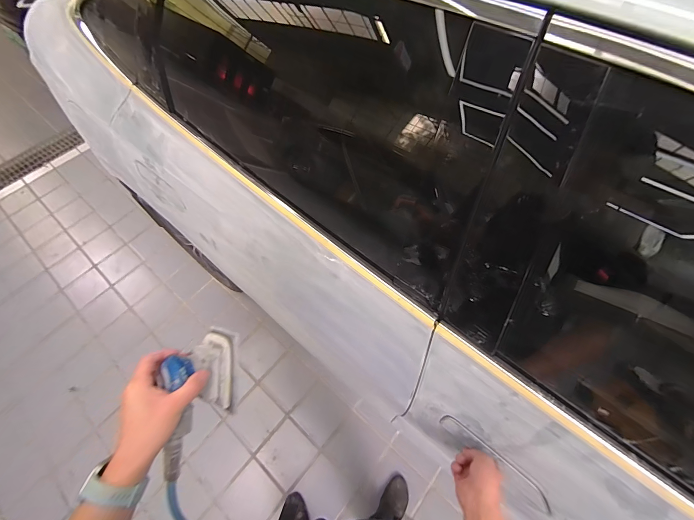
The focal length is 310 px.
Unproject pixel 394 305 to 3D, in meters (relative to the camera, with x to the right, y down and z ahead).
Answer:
(0.088, 0.084, 0.571)

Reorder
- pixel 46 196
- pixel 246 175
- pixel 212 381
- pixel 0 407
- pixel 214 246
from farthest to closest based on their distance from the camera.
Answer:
pixel 46 196 > pixel 0 407 > pixel 214 246 > pixel 246 175 > pixel 212 381

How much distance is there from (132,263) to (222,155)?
148.5 cm

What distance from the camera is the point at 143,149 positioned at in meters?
0.863

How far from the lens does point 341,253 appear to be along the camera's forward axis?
601 mm

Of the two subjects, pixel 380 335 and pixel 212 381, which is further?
pixel 380 335

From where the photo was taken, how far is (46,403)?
139.2cm

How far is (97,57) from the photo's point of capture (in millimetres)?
906

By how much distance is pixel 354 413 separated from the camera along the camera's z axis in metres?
1.367

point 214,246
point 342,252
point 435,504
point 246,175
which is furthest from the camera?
point 435,504

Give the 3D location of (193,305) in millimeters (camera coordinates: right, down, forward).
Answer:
(-832, 248, 1664)

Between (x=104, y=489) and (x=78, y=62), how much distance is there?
1.150m

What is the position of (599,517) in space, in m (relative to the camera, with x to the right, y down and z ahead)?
(0.403, 0.411, 0.492)

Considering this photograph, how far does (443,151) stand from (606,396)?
1.569 meters

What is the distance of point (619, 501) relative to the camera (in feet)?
1.511

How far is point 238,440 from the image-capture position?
4.500ft

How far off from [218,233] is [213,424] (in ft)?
3.402

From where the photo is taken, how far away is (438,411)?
59.4 cm

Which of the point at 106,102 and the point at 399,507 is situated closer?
the point at 106,102

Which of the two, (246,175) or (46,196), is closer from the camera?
(246,175)

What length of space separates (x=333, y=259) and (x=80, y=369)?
1627mm

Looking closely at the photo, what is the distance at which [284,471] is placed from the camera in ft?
4.246

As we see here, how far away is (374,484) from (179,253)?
1.552 m
